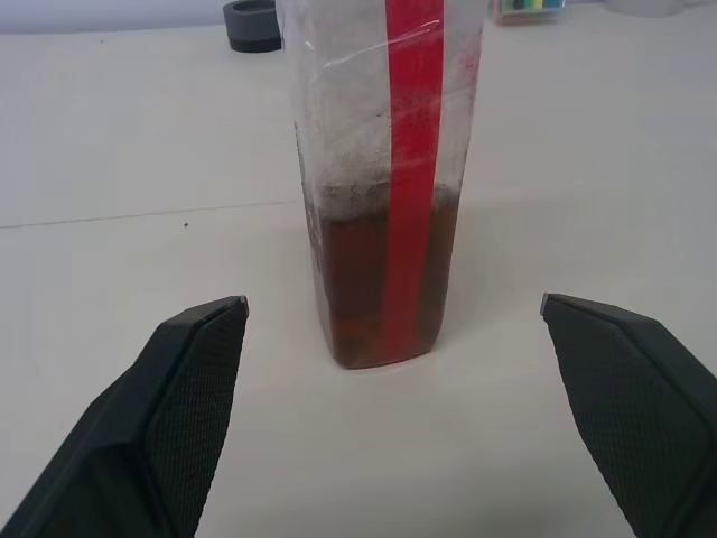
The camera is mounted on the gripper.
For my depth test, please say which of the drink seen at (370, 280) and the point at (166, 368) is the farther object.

The drink seen at (370, 280)

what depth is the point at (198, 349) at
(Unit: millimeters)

About 74 millimeters

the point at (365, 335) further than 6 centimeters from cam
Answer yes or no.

Yes

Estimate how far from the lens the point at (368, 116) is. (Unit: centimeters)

About 10.6 centimeters

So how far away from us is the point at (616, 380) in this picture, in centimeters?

About 7.4 centimeters

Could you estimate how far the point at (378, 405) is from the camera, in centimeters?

About 14.9 centimeters

